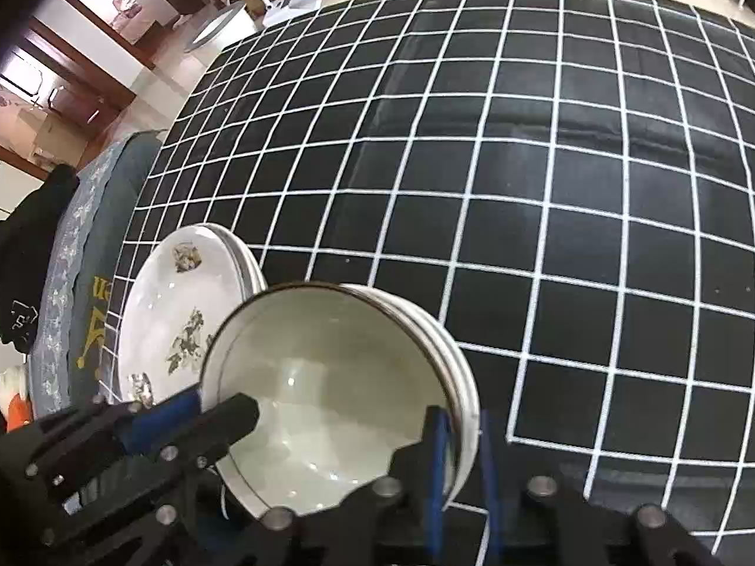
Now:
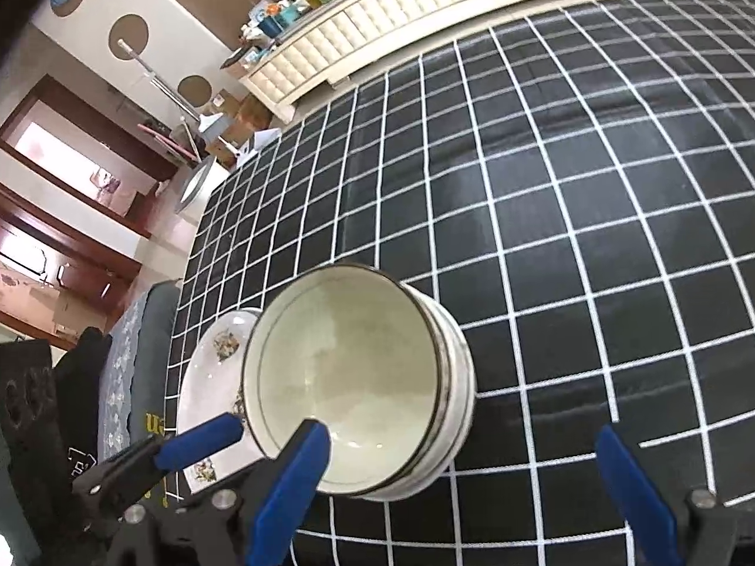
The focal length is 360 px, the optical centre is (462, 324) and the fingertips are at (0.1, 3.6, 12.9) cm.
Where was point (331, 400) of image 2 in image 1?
[302, 405]
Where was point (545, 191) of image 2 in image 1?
[612, 222]
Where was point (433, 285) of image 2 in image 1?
[447, 278]
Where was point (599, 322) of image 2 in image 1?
[609, 402]
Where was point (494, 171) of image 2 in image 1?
[560, 167]
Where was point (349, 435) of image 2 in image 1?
[312, 455]
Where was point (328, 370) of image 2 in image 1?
[310, 371]
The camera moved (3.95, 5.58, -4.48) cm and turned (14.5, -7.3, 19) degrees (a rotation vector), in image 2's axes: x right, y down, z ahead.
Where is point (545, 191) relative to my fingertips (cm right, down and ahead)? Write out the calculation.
In image 1: (612, 222)
Lens distortion: noticeable, but triangulation still works here
With the camera's turn undone = (612, 222) rotated by (-14.5, 7.3, -19) degrees = (631, 261)
Disparity in x = 631 − 545 = 86 px
Pixels from centre = 631 − 462 = 169 px
Depth = (focal length × move right − pixels from centre × move ahead) / disparity = (360 × 3.95 − 169 × (-4.48)) / 86 = (1422 − (-757.12)) / 86 = 2179.12 / 86 = 25.3 cm
Right of the camera ≈ 6.2 cm
Down from the camera ≈ -10.0 cm
From the fingertips = (right, down, depth) − fingertips = (6.2, -10.0, 25.3) − (0.1, 3.6, 12.9) = (6.1, -13.6, 12.4) cm
Between the fingers? no
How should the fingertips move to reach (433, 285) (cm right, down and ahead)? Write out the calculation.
In image 1: (447, 278)
Lens distortion: small
With the camera's turn undone = (447, 278) rotated by (-14.5, 7.3, -19) degrees = (493, 368)
Disparity in y = 368 − 285 = 83 px
Pixels from centre = 368 − 324 = 44 px
Depth = (focal length × move down − pixels from centre × move ahead) / disparity = (360 × 5.58 − 44 × (-4.48)) / 83 = (2008.8 − (-197.12)) / 83 = 2205.92 / 83 = 26.6 cm
Right of the camera = (x − centre x) × depth / focal length = (433 − 462) × 26.6 / 360 = -2.1 cm
Down from the camera = (y − centre y) × depth / focal length = (285 − 324) × 26.6 / 360 = -2.9 cm
From the fingertips = (right, down, depth) − fingertips = (-2.1, -2.9, 26.6) − (0.1, 3.6, 12.9) = (-2.2, -6.5, 13.7) cm
Between the fingers? no
